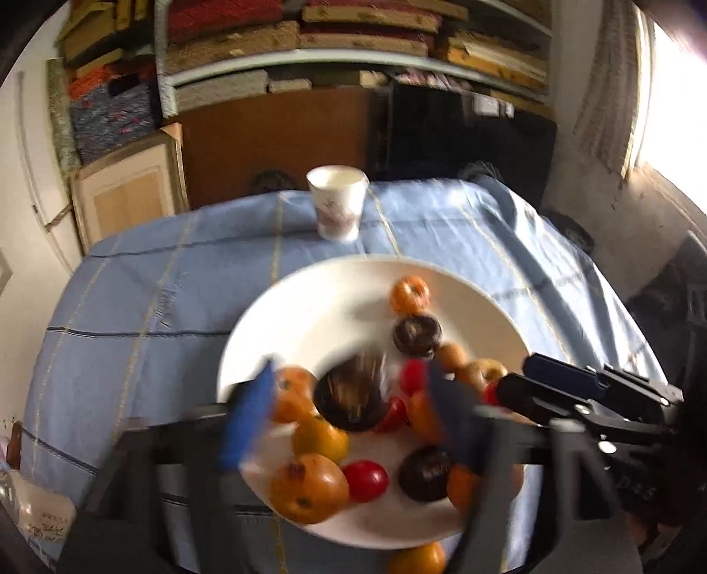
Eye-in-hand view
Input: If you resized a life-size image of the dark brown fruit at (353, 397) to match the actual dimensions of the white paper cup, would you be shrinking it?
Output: no
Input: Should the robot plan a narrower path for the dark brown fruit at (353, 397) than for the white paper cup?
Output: yes
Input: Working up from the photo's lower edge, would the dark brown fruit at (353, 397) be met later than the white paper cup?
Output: no
